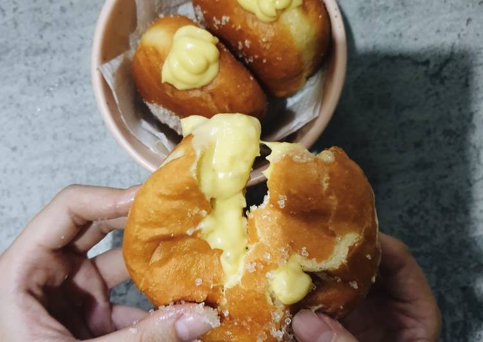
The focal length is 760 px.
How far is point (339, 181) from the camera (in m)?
0.277
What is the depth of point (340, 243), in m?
0.284
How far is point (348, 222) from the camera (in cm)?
28.1
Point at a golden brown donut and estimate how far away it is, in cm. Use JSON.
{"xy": [275, 235], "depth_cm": 28.3}
